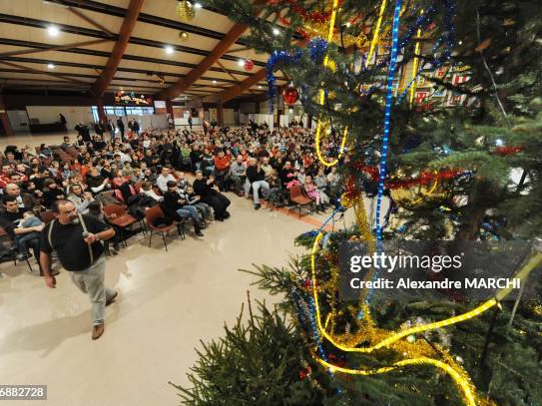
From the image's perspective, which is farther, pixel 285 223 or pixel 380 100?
pixel 285 223

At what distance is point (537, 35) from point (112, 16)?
1210 cm

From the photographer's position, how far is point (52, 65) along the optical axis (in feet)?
41.9

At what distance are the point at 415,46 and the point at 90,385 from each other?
10.9 feet

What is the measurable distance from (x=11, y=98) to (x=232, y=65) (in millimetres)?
14860

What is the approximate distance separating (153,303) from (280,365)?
2.44 m

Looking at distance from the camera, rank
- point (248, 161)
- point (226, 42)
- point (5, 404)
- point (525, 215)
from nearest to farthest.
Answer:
point (525, 215) → point (5, 404) → point (248, 161) → point (226, 42)

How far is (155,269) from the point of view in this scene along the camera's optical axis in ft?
12.6

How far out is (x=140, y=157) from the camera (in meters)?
8.15

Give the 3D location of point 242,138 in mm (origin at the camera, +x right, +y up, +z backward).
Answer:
(-1415, 3251, -12840)

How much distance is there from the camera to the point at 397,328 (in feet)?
3.65

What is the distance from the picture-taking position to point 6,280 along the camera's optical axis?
368cm

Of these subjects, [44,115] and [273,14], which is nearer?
[273,14]

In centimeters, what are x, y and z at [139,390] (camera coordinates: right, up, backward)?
(-111, -159, -221)

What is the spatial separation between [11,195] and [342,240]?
17.2 ft

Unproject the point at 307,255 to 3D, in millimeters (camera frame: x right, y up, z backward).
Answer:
(252, -354, -1694)

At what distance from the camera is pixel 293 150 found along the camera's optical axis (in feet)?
28.1

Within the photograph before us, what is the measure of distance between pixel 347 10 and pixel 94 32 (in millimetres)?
12659

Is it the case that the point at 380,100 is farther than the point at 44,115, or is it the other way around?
the point at 44,115

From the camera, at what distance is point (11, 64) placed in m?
12.0

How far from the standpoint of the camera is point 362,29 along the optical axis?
3.96 ft

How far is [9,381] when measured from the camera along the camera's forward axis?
235cm

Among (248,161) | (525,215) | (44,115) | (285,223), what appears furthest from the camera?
(44,115)
